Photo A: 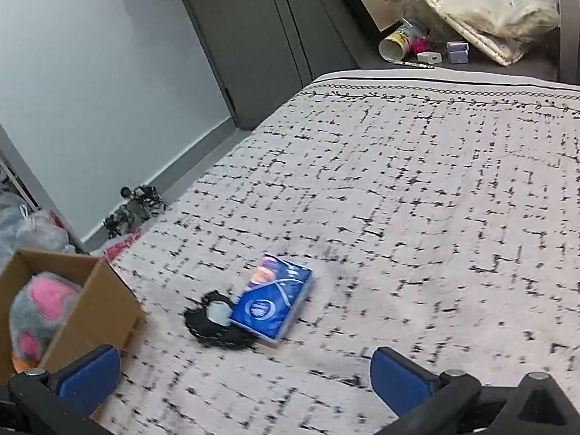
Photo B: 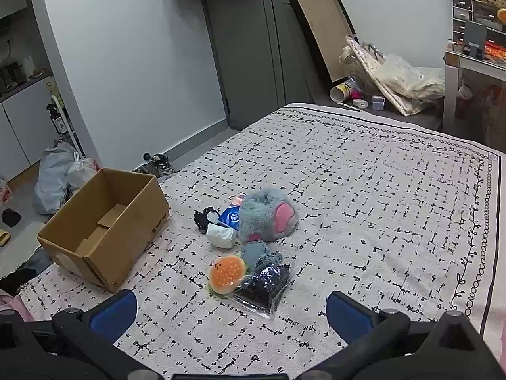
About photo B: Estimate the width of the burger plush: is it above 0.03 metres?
yes
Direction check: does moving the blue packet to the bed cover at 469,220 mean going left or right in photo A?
right
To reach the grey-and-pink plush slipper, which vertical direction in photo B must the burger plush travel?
up
